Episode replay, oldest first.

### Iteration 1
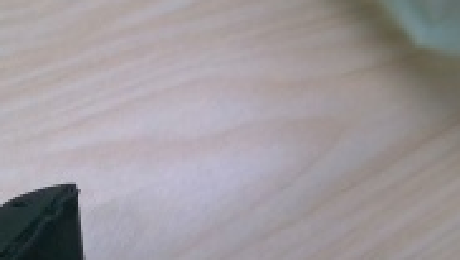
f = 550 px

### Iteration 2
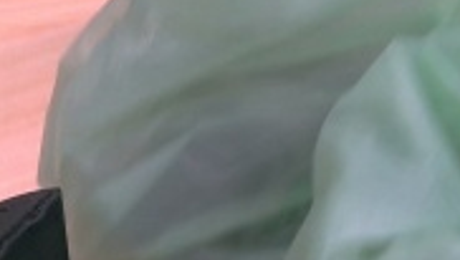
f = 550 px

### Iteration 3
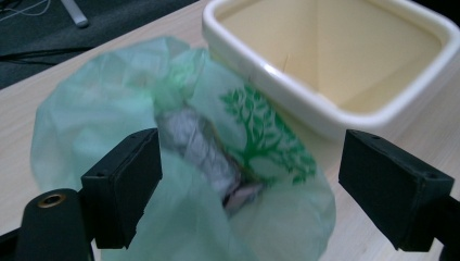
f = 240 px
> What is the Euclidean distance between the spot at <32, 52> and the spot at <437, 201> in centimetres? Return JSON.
{"value_cm": 175.6}
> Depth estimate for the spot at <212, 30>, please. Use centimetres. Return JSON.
{"value_cm": 18.9}
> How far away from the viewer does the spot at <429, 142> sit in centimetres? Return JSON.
{"value_cm": 29.7}
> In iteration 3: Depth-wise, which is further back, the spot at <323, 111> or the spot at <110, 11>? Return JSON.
{"value": "spot at <110, 11>"}
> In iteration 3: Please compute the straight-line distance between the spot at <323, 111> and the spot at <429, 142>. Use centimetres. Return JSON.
{"value_cm": 24.3}
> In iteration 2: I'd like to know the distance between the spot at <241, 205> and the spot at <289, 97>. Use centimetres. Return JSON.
{"value_cm": 2.6}
